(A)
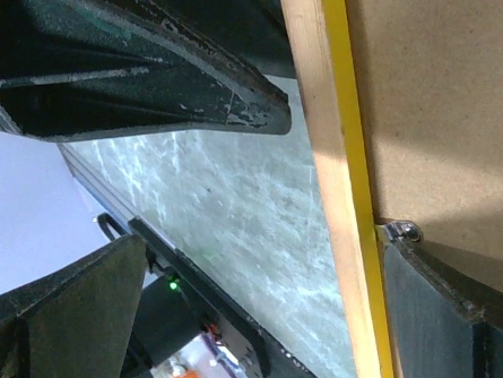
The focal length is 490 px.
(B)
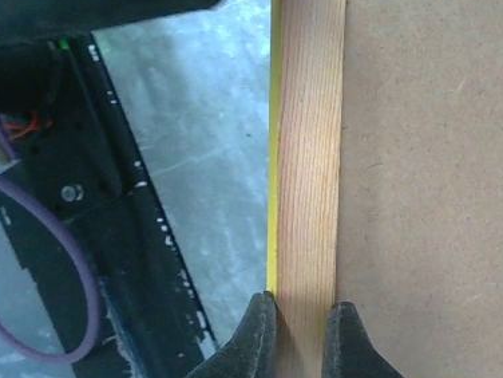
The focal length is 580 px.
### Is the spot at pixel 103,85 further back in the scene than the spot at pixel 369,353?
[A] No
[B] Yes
B

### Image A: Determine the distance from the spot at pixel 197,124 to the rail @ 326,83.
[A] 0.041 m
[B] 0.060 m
A

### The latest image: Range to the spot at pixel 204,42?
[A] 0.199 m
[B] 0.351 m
B

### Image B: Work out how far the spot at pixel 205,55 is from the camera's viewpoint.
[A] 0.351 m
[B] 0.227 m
A

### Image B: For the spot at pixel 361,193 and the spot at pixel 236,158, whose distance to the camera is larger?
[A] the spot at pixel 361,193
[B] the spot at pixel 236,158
B

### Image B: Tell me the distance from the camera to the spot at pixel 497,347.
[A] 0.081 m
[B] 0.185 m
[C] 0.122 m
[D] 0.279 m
D

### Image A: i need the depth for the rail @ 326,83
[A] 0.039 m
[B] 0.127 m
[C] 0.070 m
B

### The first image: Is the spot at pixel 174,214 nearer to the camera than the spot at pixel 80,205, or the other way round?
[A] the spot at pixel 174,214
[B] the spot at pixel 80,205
A

